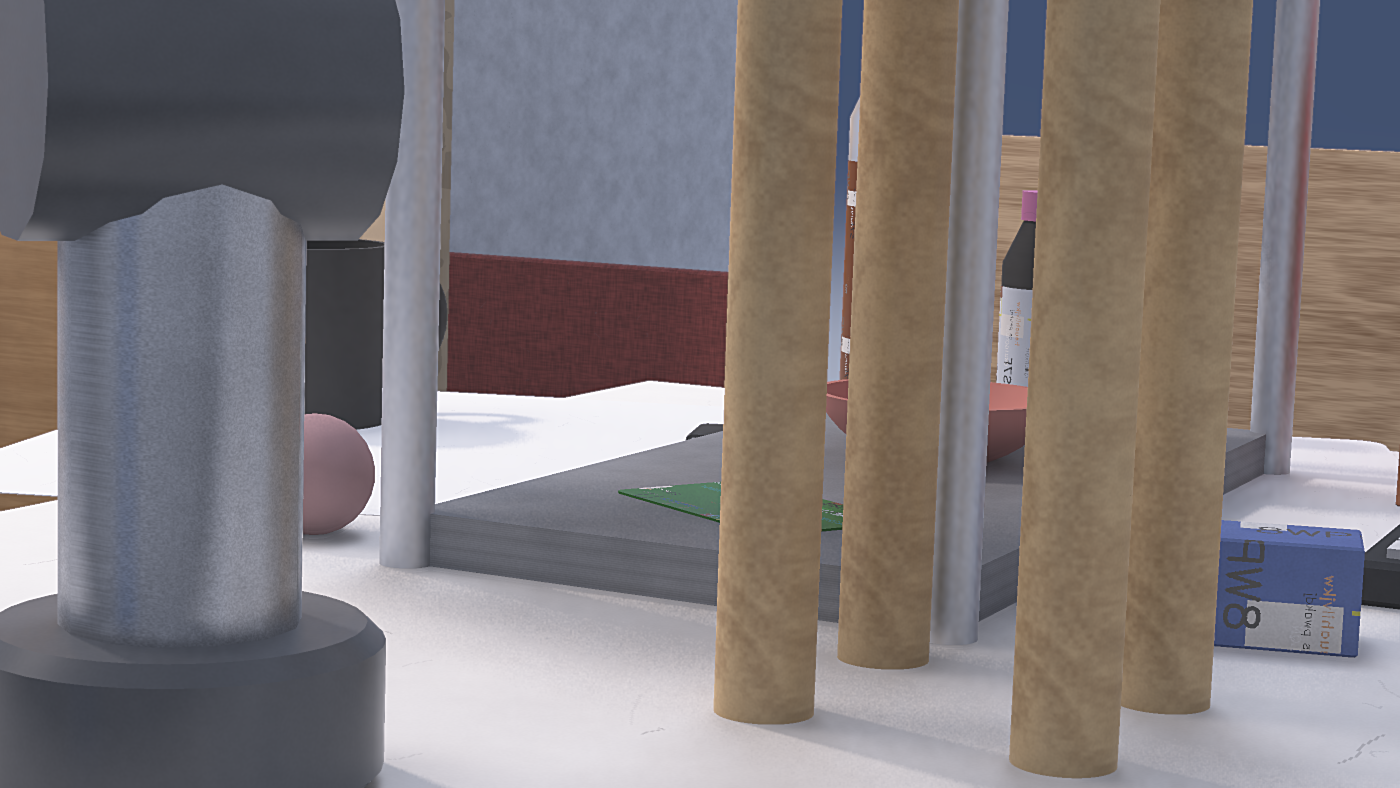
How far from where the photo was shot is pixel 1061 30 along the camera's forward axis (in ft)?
1.763

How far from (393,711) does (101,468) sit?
12.1 centimetres

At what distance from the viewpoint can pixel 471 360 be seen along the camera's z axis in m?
4.394

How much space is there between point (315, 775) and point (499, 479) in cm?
43.3

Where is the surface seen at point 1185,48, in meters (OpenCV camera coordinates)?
(0.117, -0.083, 0.594)

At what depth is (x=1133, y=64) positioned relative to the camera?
1.754 ft

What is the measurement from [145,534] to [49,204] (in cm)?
6.9

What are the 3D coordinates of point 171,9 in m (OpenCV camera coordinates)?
(-0.102, -0.074, 0.477)

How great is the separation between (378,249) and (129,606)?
1.833ft

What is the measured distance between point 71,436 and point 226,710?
0.066 meters

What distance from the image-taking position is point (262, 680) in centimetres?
49.0

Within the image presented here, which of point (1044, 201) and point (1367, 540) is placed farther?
point (1367, 540)

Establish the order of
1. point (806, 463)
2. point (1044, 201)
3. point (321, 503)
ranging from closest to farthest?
1. point (1044, 201)
2. point (806, 463)
3. point (321, 503)

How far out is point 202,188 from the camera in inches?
19.27

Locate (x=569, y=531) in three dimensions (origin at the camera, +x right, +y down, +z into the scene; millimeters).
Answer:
(-39, 41, 740)

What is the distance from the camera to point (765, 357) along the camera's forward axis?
0.580m

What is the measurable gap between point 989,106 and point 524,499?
21.8 centimetres

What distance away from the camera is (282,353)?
507 millimetres

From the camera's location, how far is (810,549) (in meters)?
0.590

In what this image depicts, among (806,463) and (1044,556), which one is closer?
(1044,556)

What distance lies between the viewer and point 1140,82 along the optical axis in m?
0.536

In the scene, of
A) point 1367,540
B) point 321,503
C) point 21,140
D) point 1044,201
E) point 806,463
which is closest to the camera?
point 21,140
